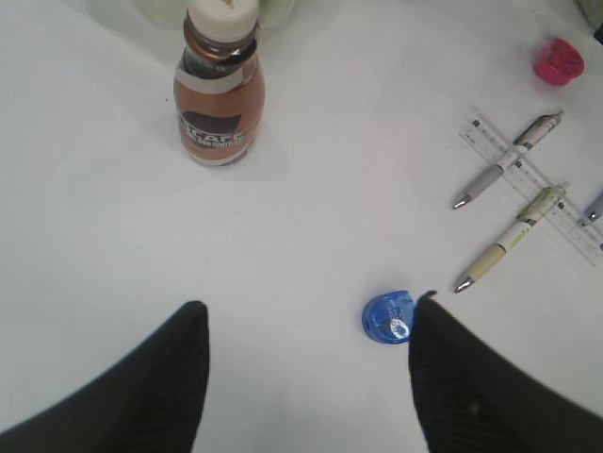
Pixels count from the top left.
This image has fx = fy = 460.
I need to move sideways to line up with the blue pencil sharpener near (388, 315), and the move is 6 cm to the right.
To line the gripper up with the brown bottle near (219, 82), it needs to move 5 cm to the left.
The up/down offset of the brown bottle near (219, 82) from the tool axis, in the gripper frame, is 5 cm up.
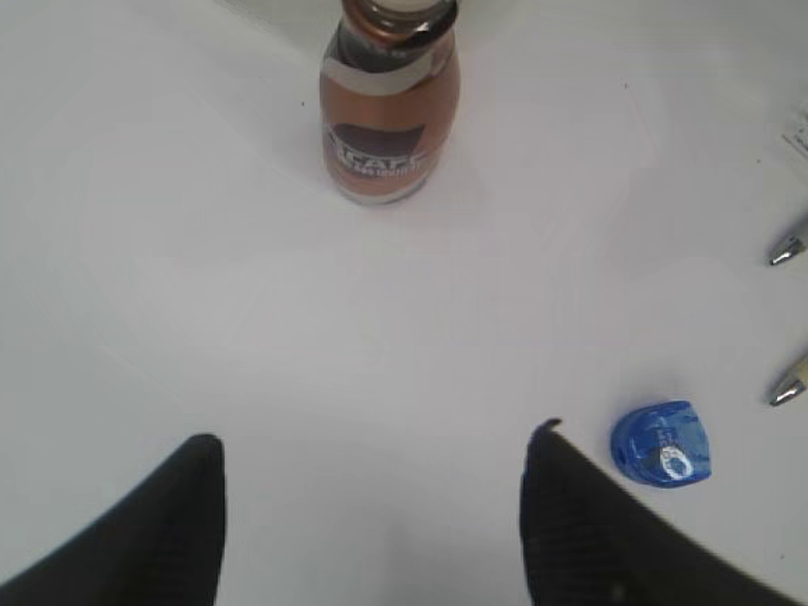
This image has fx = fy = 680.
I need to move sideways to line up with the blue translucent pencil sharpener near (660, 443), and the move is 13 cm to the right.
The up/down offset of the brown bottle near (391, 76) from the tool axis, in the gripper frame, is 6 cm up.
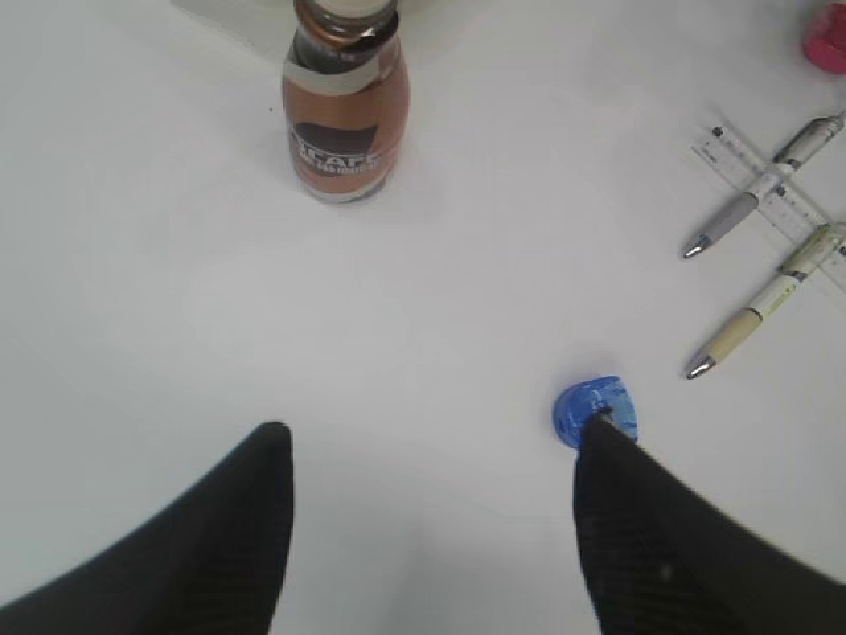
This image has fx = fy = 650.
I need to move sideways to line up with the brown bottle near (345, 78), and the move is 3 cm to the left.
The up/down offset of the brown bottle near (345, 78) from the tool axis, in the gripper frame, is 6 cm up.
